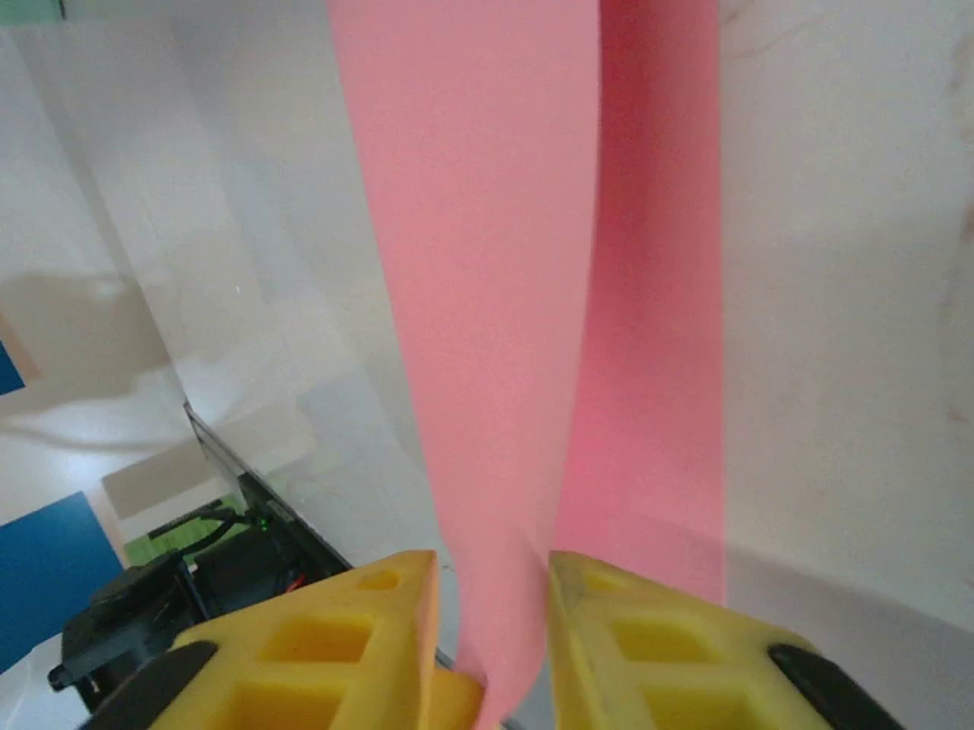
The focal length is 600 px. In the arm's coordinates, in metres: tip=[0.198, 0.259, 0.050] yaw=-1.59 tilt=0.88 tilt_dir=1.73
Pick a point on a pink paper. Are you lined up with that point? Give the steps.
Pink paper: at (472, 95)
Going straight down, the gripper lands at: (648, 467)
Gap right in the picture ≈ -0.049 m
Gap up in the picture ≈ 0.060 m
Picture right, in the arm's axes = (cos(yaw), sin(yaw)) = (cos(-1.59), sin(-1.59)) = (-0.019, -1.000)
Picture up, in the arm's axes = (-sin(yaw), cos(yaw)) = (1.000, -0.019)
Move = gap right * picture right + gap up * picture up = -0.049 * (-0.019, -1.000) + 0.060 * (1.000, -0.019) = (0.061, 0.048) m
New position = tip + move = (0.198, 0.259) + (0.061, 0.048) = (0.259, 0.307) m
Length of the move = sqrt(0.061^2 + 0.048^2) = 0.078 m
Lined up (within 0.02 m)? 0.078 >= 0.02, so no
